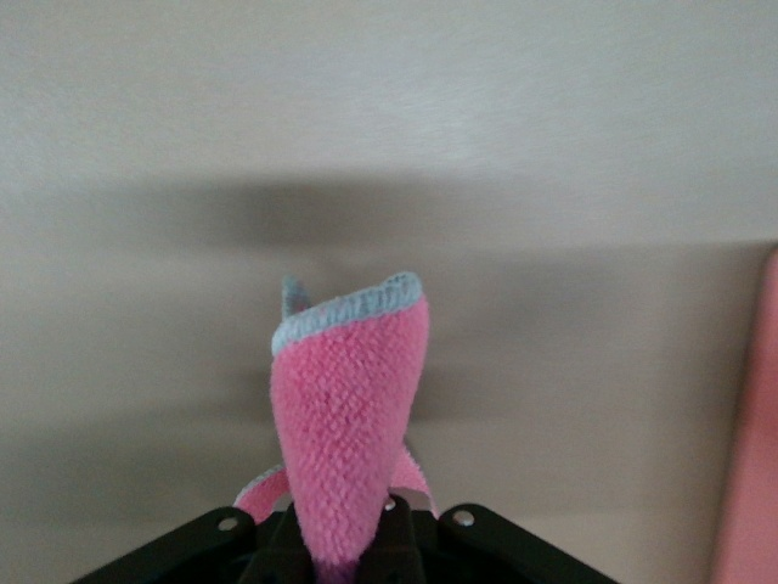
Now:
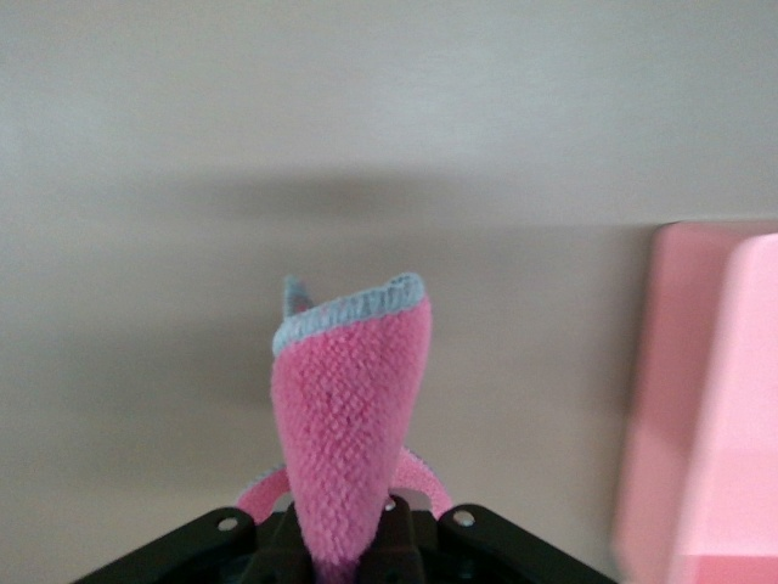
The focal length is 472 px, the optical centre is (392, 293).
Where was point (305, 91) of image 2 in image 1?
[170, 22]
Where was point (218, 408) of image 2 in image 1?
[63, 544]
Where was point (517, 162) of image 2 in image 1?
[537, 143]
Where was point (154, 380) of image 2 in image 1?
out of view
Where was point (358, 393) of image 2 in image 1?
moved
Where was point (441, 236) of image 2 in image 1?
[413, 269]
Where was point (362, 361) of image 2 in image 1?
moved
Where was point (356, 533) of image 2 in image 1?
on the gripper
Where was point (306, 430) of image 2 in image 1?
moved
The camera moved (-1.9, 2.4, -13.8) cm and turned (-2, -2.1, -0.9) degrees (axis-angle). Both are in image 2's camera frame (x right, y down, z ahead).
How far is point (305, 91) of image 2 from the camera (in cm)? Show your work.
In image 1: (170, 22)
Lens distortion: small
Without the rotation = (170, 22) rotated by (2, 2.1, 0.9) degrees = (191, 1)
Parallax in x = 191 - 305 = -114 px
Pixels from centre = 191 - 392 = -201 px
Depth = (focal length * move right - pixels from centre * move ahead) / parallax = (472 * (-1.9) - (-201) * (-13.8)) / (-114) = (-896.8 - 2773.8) / (-114) = -3670.6 / (-114) = 32.2 cm
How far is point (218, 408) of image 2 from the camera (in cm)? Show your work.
In image 1: (63, 544)
Lens distortion: small
Without the rotation = (63, 544) rotated by (2, 2.1, 0.9) degrees = (90, 513)
Parallax in x = 90 - 218 = -128 px
Pixels from centre = 90 - 392 = -302 px
Depth = (focal length * move right - pixels from centre * move ahead) / parallax = (472 * (-1.9) - (-302) * (-13.8)) / (-128) = (-896.8 - 4167.6) / (-128) = -5064.4 / (-128) = 39.6 cm
